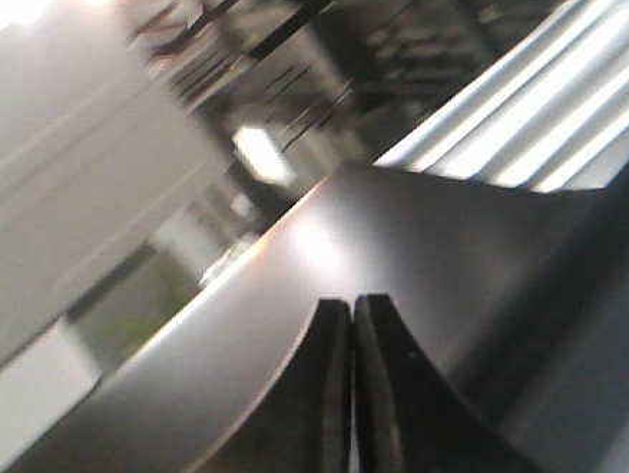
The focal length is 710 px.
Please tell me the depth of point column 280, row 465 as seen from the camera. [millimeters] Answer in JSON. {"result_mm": 72}
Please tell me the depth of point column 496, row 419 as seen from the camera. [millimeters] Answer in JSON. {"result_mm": 300}
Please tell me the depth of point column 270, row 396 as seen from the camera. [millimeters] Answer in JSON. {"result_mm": 87}
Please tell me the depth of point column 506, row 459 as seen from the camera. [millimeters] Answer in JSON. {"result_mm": 72}
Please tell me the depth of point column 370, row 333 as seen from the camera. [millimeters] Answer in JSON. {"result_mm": 102}
